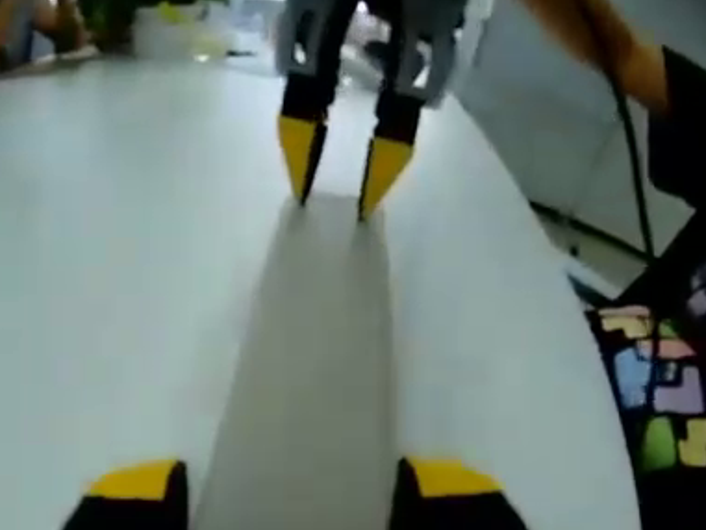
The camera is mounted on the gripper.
How distant is point column 286, row 454 from point column 508, row 89? I need it in inches. Answer in a sentence. -> I get 88.8 inches.
Distance of point column 508, row 89 from the lens? I need it in inches. Tell me briefly. -> Looks like 74.3 inches.
How much farther away does point column 43, row 225 sit than point column 308, row 312? I need it in inches. Tell me briefly. -> Looks like 2.1 inches.
What's the camera's distance to point column 286, row 454? I need it in inches. Answer in a sentence. -> The depth is 3.8 inches.
What is the depth value of point column 475, row 19? I need it in inches. Tell me briefly. -> Depth: 72.4 inches.
Is it the case that point column 517, row 327 is closer to the camera than point column 173, row 343? Yes or no? -> No
Kindly provide the distance between point column 173, row 343 and point column 475, row 19. I need it in inches. Tell me briefly. -> Best guess: 93.3 inches.
